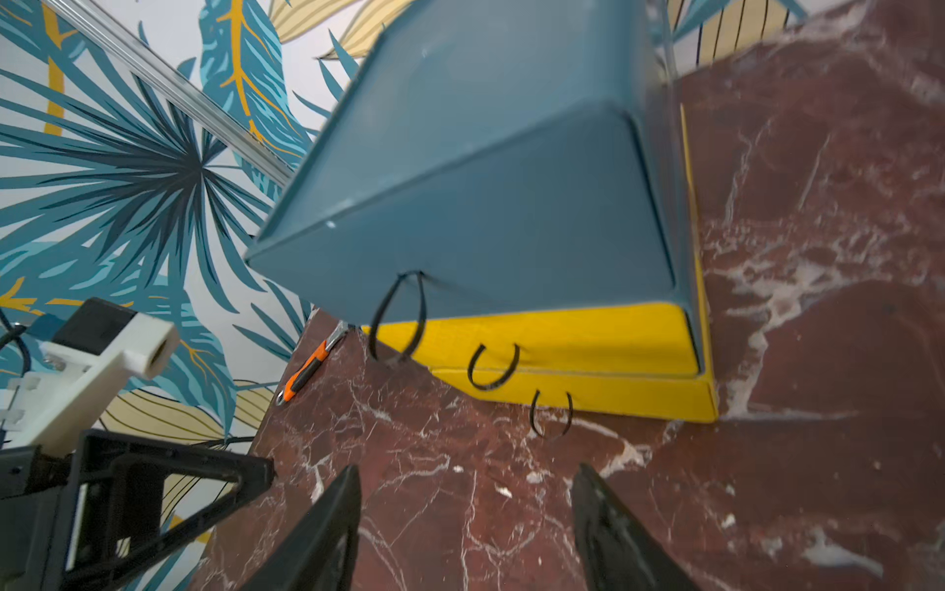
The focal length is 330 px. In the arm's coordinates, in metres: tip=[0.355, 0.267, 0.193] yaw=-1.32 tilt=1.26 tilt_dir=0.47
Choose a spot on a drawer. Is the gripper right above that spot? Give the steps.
Drawer: pixel (628, 339)
Where the gripper would land: (626, 549)
Gap right in the picture ~ 0.049 m
Gap up in the picture ~ 0.055 m
Picture right, in the arm's axes = (cos(yaw), sin(yaw)) = (cos(-1.32), sin(-1.32)) = (0.248, -0.969)
Picture up, in the arm's axes = (-sin(yaw), cos(yaw)) = (0.969, 0.248)
Move = gap right * picture right + gap up * picture up = 0.049 * (0.248, -0.969) + 0.055 * (0.969, 0.248) = (0.065, -0.034) m
Goal = tip + move = (0.355, 0.267) + (0.065, -0.034) = (0.420, 0.233) m
Length of the move = sqrt(0.065**2 + (-0.034)**2) = 0.073 m
Lined up (within 0.02 m)? 0.073 >= 0.02, so no
